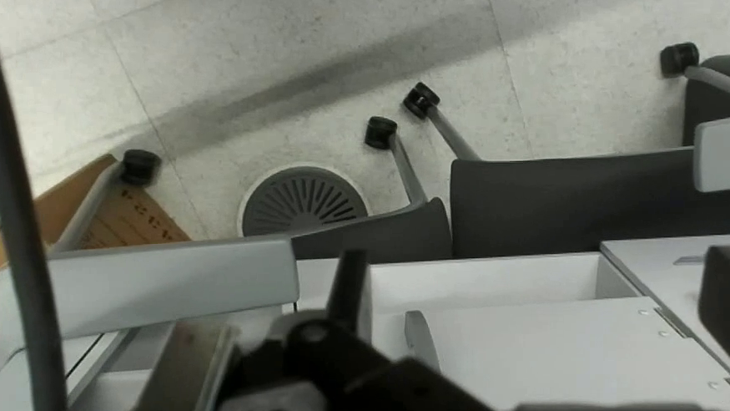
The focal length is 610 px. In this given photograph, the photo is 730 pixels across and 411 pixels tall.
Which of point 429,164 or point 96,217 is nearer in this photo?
point 96,217

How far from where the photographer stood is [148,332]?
0.488 meters

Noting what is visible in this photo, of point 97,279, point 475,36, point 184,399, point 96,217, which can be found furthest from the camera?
point 475,36

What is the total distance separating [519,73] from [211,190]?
22.95 inches

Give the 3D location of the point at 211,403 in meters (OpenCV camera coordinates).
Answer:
(-0.024, 0.031, 0.100)

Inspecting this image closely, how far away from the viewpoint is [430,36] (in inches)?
41.08

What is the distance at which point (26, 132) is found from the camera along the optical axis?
1.074 m

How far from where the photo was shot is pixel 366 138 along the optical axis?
3.550 feet

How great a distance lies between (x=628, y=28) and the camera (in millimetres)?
1046

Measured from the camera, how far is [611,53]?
1059 millimetres

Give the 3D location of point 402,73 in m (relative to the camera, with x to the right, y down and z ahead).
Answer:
(0.067, -0.229, 1.062)

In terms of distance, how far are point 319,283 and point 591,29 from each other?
755mm

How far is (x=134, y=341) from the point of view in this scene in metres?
0.486

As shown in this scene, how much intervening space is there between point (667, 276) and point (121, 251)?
1.500ft

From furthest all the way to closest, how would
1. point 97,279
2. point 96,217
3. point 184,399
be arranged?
point 96,217
point 97,279
point 184,399

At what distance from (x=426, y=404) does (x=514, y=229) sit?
0.597 meters

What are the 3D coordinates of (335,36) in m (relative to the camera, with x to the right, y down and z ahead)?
(-0.047, -0.284, 1.040)

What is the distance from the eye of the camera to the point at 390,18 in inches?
40.66

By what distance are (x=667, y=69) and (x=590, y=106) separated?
0.505ft

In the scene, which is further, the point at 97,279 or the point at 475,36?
the point at 475,36

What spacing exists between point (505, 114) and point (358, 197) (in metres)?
0.306

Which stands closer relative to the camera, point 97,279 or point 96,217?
point 97,279

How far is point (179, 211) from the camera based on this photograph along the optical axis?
1.127 m
